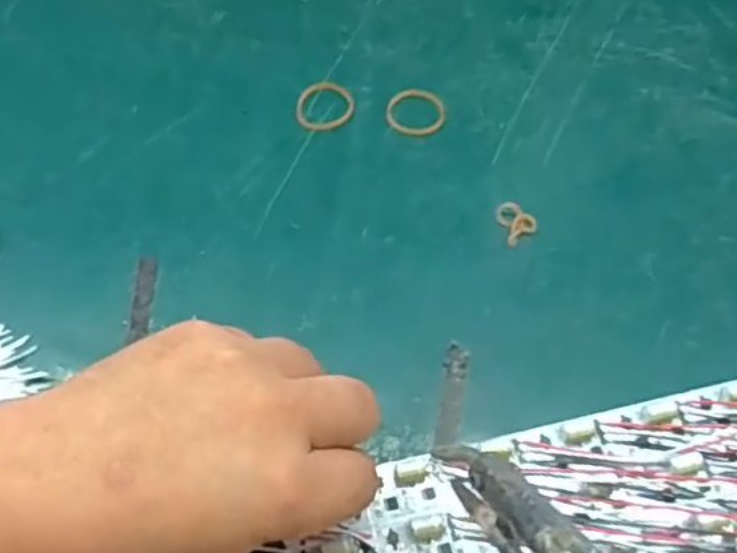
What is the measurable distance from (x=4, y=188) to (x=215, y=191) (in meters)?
0.106

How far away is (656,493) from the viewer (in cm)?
29.9

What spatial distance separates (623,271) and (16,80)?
1.084 ft

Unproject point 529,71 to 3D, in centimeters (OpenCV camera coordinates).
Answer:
(8.6, -10.9, 41.9)

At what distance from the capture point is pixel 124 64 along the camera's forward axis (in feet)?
1.375

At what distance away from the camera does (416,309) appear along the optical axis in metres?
0.344

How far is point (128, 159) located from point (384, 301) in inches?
6.05

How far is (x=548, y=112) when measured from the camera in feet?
1.329

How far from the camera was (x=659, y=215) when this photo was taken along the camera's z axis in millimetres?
371

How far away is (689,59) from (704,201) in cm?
9.6

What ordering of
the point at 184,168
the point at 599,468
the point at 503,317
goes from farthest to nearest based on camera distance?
1. the point at 184,168
2. the point at 503,317
3. the point at 599,468

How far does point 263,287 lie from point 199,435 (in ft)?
0.434

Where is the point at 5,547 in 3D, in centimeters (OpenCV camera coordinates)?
(-10.1, 7.5, 20.5)

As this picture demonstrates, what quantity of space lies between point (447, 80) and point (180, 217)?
0.159m

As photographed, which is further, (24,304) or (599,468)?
(24,304)

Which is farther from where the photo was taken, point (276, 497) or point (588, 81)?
point (588, 81)

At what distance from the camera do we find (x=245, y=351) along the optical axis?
24.5 cm

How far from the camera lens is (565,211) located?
0.374m

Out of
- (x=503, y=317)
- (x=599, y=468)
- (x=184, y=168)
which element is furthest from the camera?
(x=184, y=168)

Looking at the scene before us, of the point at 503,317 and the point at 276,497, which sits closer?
the point at 276,497

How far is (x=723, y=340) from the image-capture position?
0.338 m

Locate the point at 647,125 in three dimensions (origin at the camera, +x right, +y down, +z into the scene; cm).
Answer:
(14.1, -7.6, 40.0)

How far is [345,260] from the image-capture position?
35.5 centimetres
